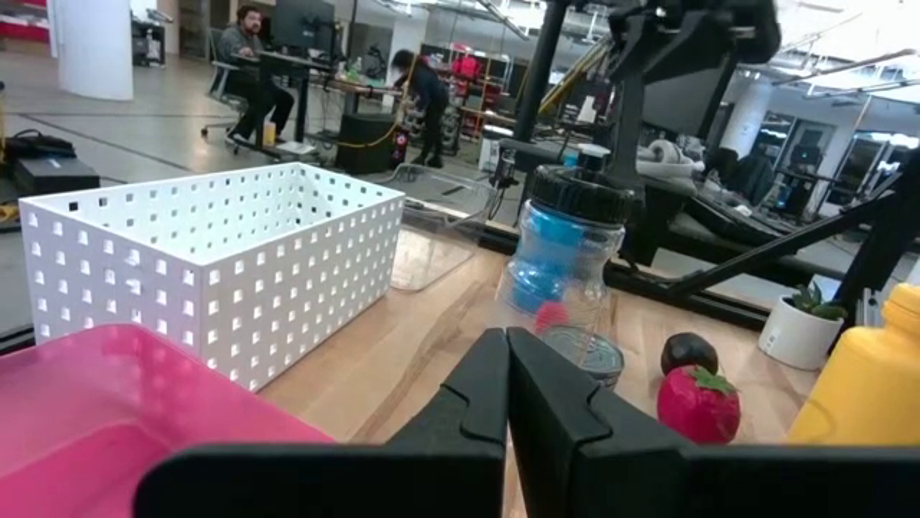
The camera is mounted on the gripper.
### Of the dark round fruit and the black lid at pixel (572, 189), which lies nearer to the camera?
Comparing the dark round fruit and the black lid at pixel (572, 189), the smaller distance from the camera belongs to the black lid.

